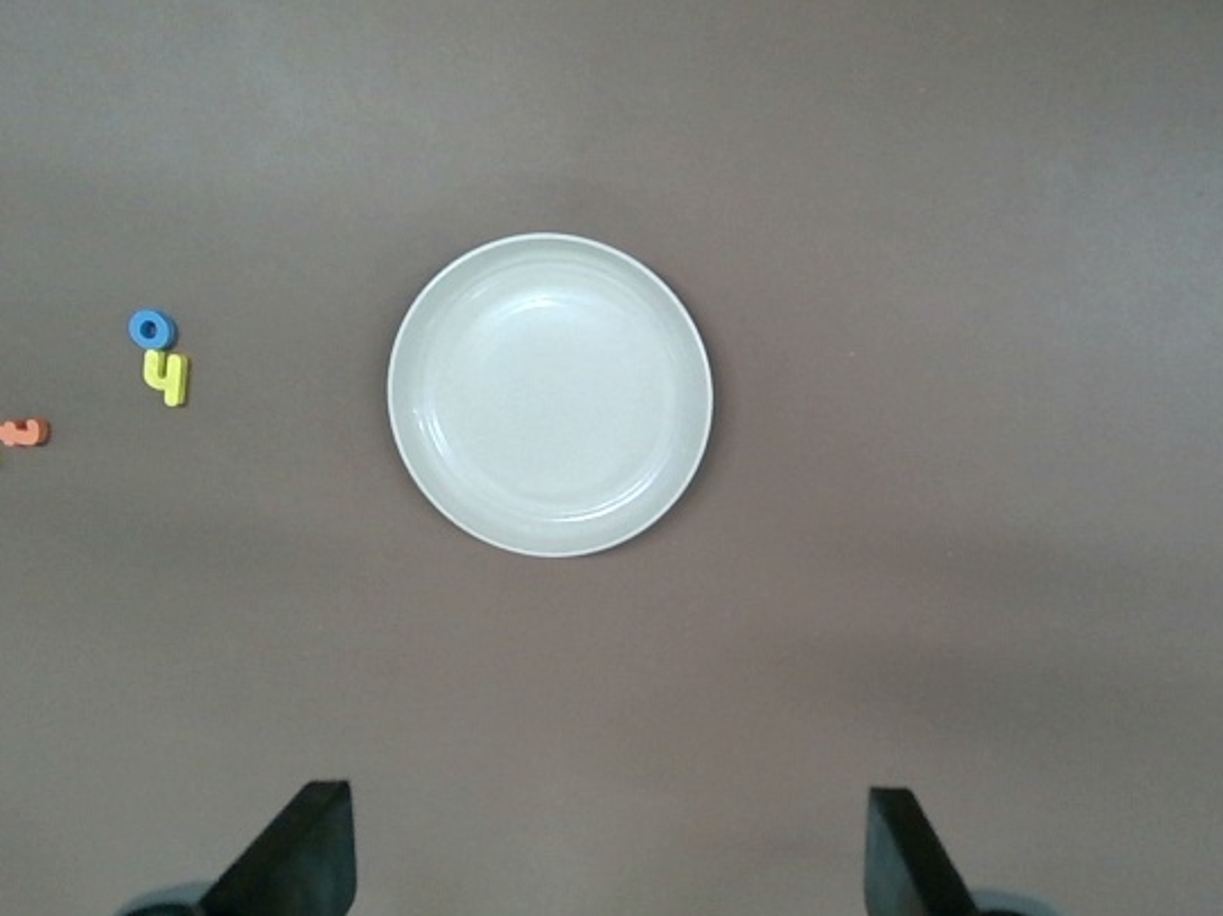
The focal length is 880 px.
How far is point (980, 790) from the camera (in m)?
0.62
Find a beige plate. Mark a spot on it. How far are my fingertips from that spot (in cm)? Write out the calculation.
Where the fingertips would meet: at (618, 806), depth ~ 16.4 cm
Beige plate: at (549, 395), depth ~ 55.5 cm
Forward = object depth - fingertip depth = 55.5 - 16.4 = 39.1 cm
Right of the fingertips ~ -6.9 cm
Down from the fingertips ~ -11.9 cm
Straight-line distance = sqrt(forward**2 + right**2 + down**2) = sqrt(39.1**2 + (-6.9)**2 + (-11.9)**2) = 41.4 cm
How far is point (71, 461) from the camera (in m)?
0.57
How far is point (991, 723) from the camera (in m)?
0.61
